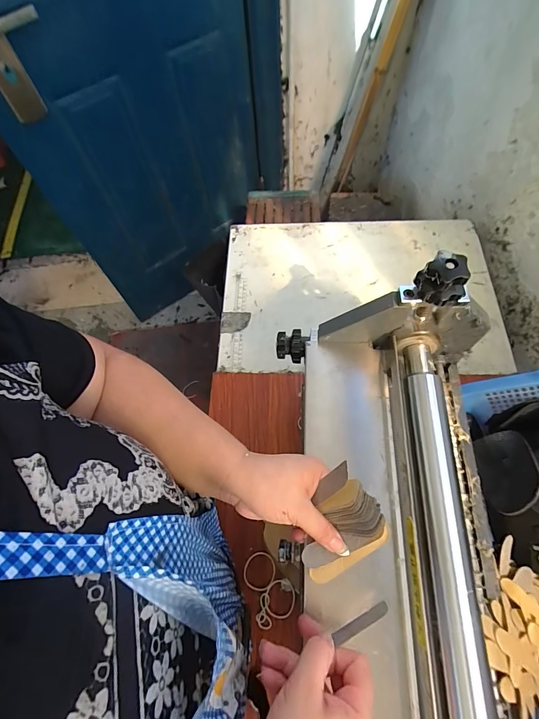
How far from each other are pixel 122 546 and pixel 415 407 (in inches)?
12.05

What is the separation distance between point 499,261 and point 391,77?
86.8cm

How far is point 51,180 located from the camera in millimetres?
1012

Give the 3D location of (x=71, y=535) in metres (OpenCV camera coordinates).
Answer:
(-0.107, 0.095, 0.189)

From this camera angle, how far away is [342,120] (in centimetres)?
132.2

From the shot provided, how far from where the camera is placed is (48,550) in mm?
177

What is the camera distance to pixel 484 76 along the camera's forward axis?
802mm

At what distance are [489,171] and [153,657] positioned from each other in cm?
103.8

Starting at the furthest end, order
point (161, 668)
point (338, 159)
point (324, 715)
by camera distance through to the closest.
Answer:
point (338, 159), point (324, 715), point (161, 668)

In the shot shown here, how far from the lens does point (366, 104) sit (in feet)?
3.697

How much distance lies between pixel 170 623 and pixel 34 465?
0.132 metres

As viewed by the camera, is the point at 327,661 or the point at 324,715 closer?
the point at 324,715

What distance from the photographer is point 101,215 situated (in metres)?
1.225

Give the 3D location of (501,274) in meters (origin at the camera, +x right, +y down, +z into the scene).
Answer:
(0.525, -0.193, 0.780)

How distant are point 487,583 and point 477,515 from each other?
6.6 centimetres

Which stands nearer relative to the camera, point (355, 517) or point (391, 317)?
point (355, 517)

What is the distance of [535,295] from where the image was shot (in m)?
0.688

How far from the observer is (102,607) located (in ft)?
0.602

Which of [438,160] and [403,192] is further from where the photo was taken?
[403,192]

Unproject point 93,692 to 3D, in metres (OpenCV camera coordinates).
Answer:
(-0.083, 0.157, 0.165)

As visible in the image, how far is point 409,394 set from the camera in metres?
0.386

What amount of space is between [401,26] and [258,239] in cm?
79.7

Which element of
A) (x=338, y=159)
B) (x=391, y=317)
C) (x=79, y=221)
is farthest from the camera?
(x=338, y=159)
